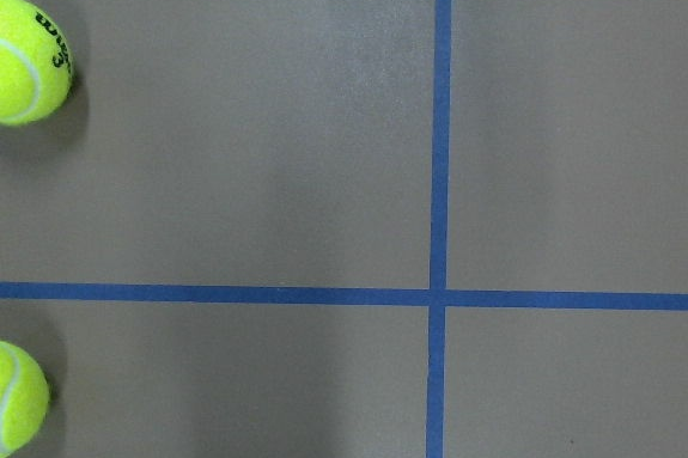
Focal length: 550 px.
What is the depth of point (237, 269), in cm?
33.7
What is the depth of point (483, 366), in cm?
33.4
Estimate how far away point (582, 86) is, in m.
0.337
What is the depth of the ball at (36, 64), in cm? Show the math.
Actual size ~ 5.9 cm
Endpoints: (36, 7), (36, 120)
Apparent size = 120 - 7 = 113 px
Distance from the camera = focal length * actual size / apparent size = 550 * 5.9 / 113 = 28.7 cm
